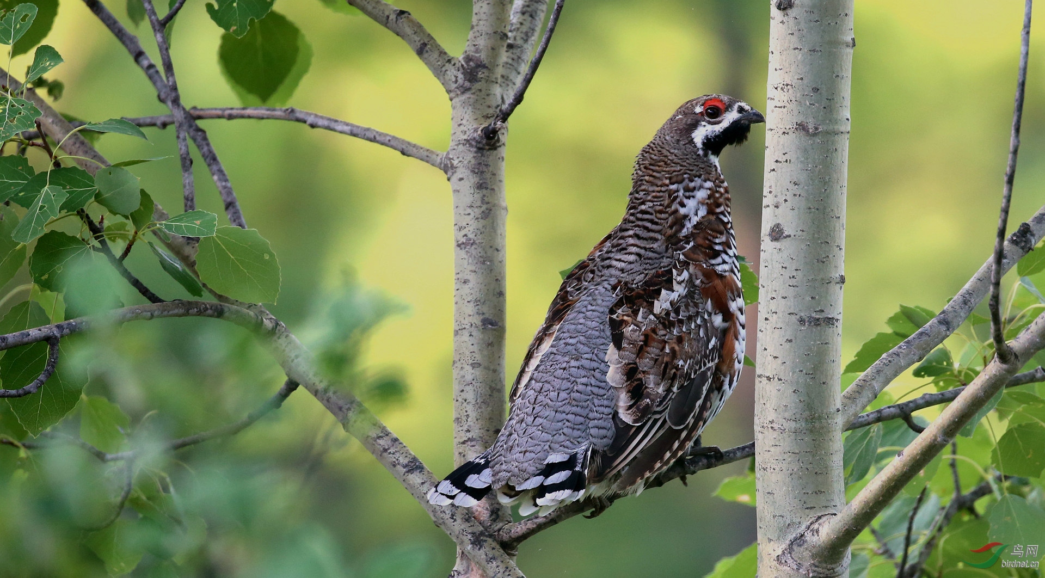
the green leaf at (265, 61) distance from lens (centimetres):
77.3
estimated depth of the grouse perched on branch at (629, 336) (centimetres):
70.1
point (8, 376) distance to camera (centimetres):
55.4
closest between point (608, 313) and point (803, 251):
point (803, 251)
true distance point (608, 313) to the green leaf at (265, 61) (centimetres):
28.4
dist point (803, 251) to the grouse perched on branch at (629, 336) (centimetres):
17.1
est. distance point (8, 376) to point (512, 453) (centimetres):
25.9
